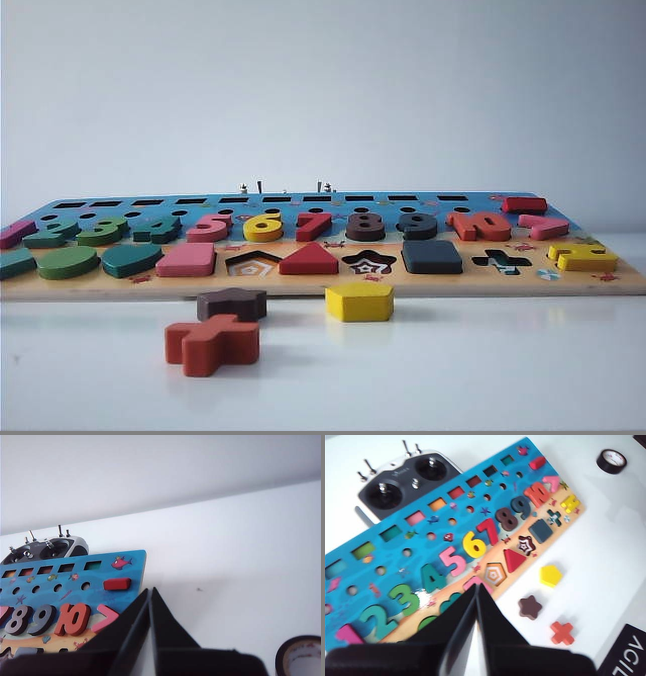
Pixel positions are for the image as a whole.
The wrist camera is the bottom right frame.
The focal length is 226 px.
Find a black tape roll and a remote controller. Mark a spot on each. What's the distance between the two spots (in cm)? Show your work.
Black tape roll: pixel (612, 460), depth ≈ 51.9 cm
Remote controller: pixel (400, 482), depth ≈ 34.2 cm
Gap in the image plane ≈ 42.6 cm
Depth gap = 51.9 - 34.2 = 17.7 cm
Straight-line distance = √(gap in the image plane² + depth gap²) = √(42.6² + 17.7²) = 46.1 cm
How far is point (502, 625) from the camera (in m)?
0.091
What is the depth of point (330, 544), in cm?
34.8
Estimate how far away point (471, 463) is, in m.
0.471
